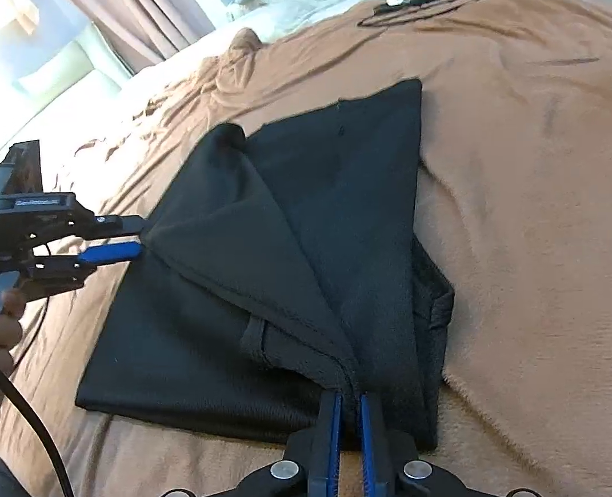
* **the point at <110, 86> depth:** 150.8 centimetres.
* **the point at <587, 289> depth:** 11.0 centimetres.
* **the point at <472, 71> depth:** 26.6 centimetres.
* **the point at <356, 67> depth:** 38.8 centimetres.
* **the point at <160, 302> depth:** 22.8 centimetres.
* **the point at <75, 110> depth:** 148.8 centimetres.
